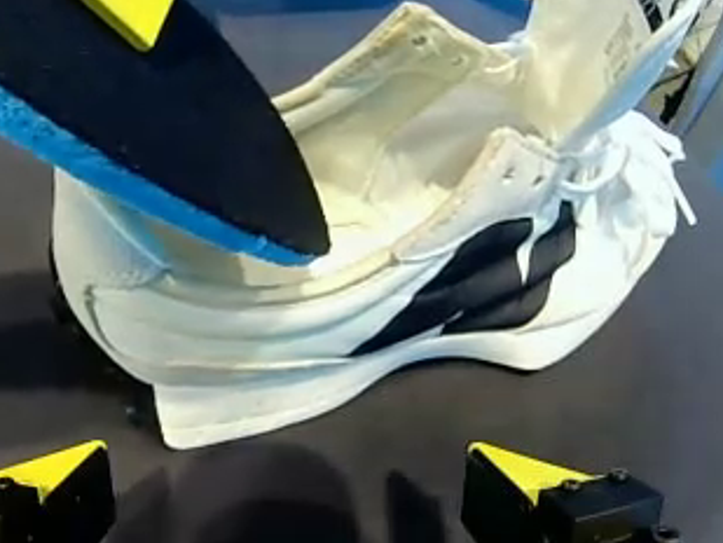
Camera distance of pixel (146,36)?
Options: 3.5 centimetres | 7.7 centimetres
7.7 centimetres

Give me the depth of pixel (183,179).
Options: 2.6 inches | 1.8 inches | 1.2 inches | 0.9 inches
2.6 inches

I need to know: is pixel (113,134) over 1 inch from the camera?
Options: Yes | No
Yes

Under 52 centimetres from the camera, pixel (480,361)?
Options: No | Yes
Yes

